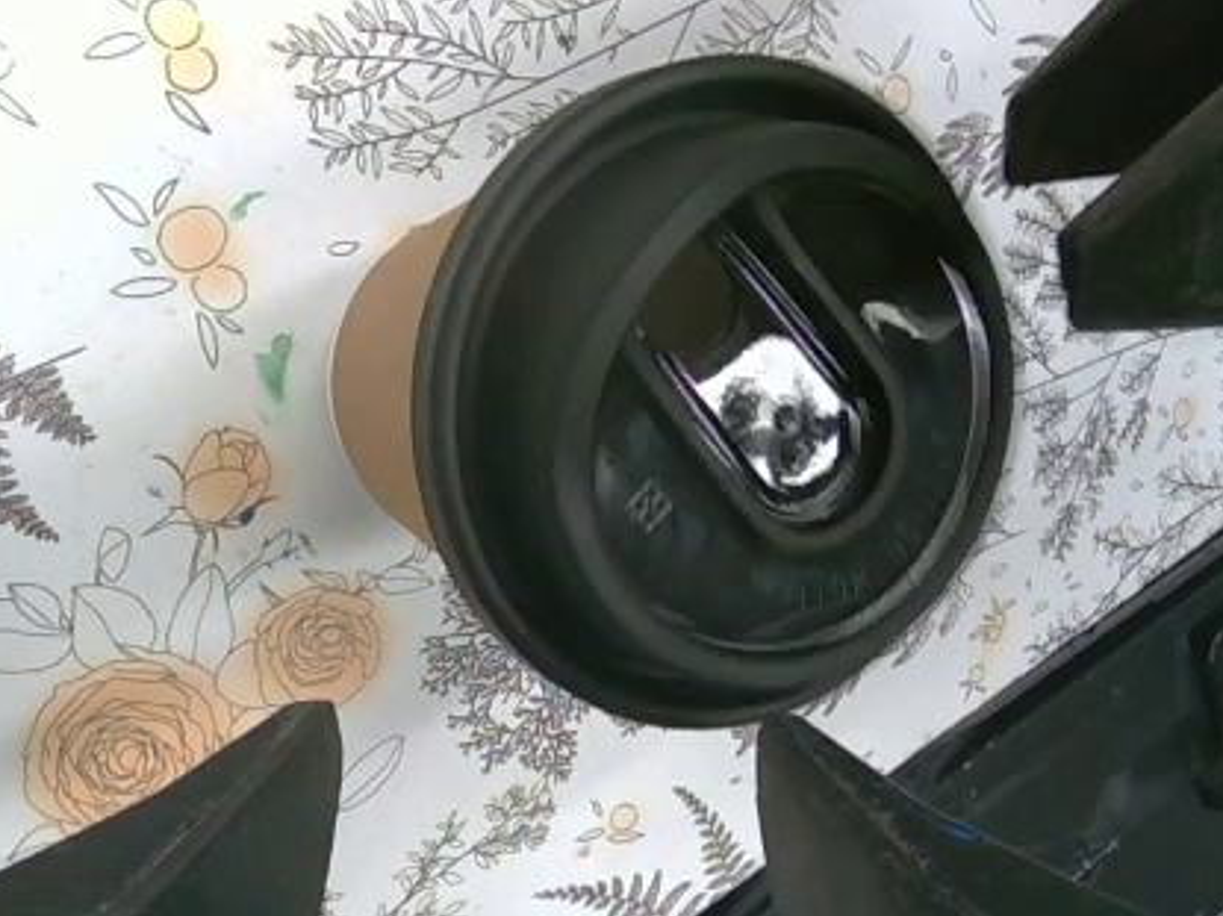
Prompt: Judging by the image, how wide do you think the black lid is? Use mm. Roughly is fine. Digits only.
Response: 84

Prompt: I want to know how far the black lid is from the camera. Use mm. Roughly is fine. Digits only.
Response: 142

